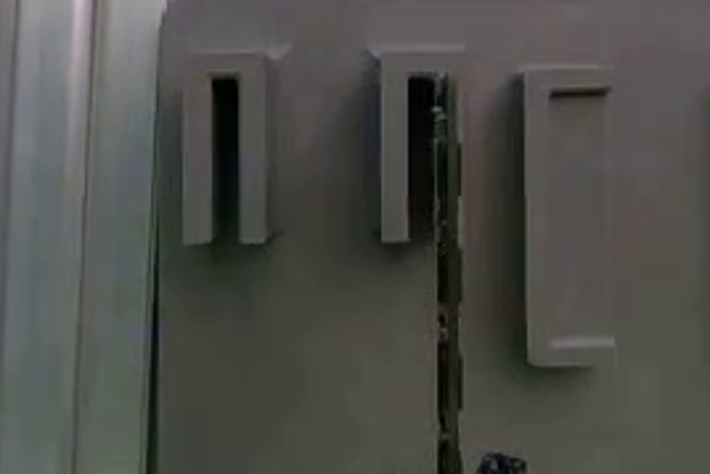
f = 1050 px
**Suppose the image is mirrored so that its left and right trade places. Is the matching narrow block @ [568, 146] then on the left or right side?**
Left

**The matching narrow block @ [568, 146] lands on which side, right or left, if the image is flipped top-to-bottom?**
Right

